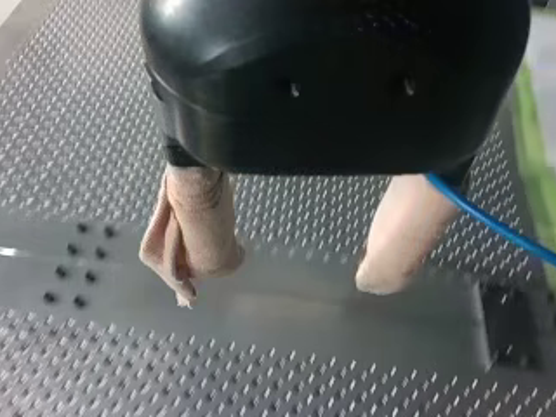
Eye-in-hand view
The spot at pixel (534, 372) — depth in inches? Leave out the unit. 20.7
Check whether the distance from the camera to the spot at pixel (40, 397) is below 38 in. yes
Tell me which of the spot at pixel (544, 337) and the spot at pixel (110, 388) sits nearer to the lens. spot at pixel (110, 388)
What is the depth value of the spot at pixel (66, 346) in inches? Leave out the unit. 19.6
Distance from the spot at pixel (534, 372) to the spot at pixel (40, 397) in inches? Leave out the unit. 18.5
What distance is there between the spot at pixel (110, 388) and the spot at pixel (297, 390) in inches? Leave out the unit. 6.8
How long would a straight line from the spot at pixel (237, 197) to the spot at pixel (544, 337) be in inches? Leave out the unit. 14.7
